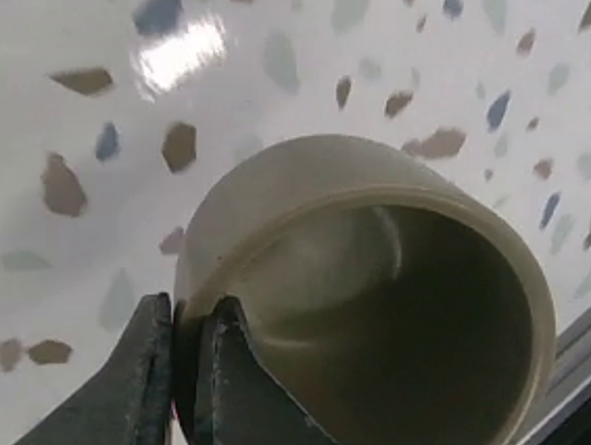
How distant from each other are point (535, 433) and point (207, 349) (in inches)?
12.33

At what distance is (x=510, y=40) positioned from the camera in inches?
12.60

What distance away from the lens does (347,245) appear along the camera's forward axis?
18.1 cm

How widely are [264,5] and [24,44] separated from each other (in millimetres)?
78

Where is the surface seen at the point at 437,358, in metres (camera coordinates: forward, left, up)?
(0.170, -0.029, -0.027)

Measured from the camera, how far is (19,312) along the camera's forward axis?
0.24 meters

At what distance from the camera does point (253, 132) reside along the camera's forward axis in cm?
26.8

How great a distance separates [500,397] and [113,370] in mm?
80

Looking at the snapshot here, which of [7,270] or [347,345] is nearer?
[347,345]

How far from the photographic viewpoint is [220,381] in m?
0.10

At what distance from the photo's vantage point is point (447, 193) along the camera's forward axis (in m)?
0.13

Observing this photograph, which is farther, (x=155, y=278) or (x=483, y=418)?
(x=155, y=278)

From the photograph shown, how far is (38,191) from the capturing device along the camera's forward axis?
234 millimetres

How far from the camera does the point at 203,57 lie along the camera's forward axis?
0.25 meters

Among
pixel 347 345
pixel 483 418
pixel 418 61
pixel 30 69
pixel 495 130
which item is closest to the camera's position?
pixel 483 418

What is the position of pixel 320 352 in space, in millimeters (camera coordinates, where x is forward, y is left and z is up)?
(185, -5, -29)

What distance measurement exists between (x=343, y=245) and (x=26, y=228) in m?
0.10
